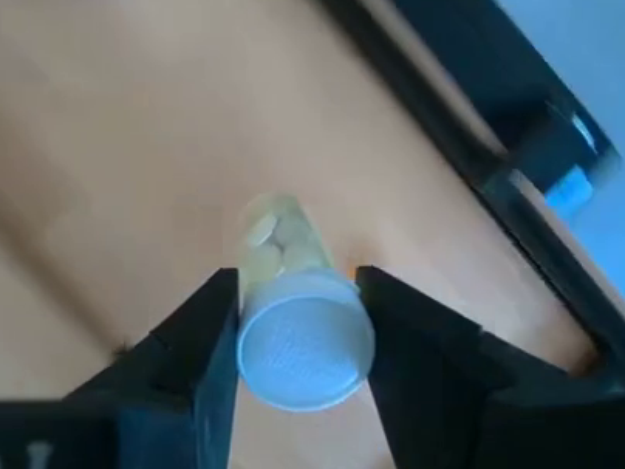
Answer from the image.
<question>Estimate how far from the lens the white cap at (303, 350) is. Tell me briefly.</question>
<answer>It's about 3.5 in away.</answer>
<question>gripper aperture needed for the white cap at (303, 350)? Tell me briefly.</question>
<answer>Just about 1.0 in.</answer>
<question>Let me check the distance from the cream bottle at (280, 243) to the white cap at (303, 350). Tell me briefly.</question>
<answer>Just about 1.3 in.</answer>
